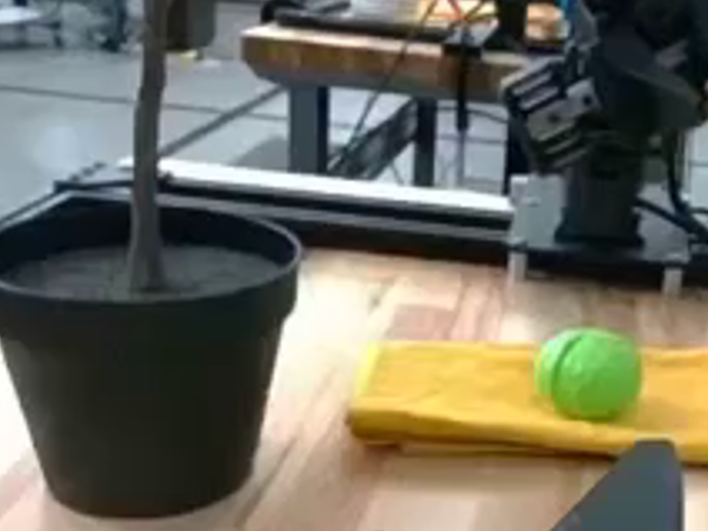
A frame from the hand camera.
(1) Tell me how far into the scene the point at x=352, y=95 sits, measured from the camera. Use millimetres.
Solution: about 2307 millimetres
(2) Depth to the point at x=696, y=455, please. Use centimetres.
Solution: about 49.4 centimetres
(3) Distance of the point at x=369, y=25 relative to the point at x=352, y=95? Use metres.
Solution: about 0.255 metres
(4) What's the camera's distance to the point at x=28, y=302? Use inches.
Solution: about 16.5 inches
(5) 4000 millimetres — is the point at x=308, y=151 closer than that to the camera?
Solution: yes
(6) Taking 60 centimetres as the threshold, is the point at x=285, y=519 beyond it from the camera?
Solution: no
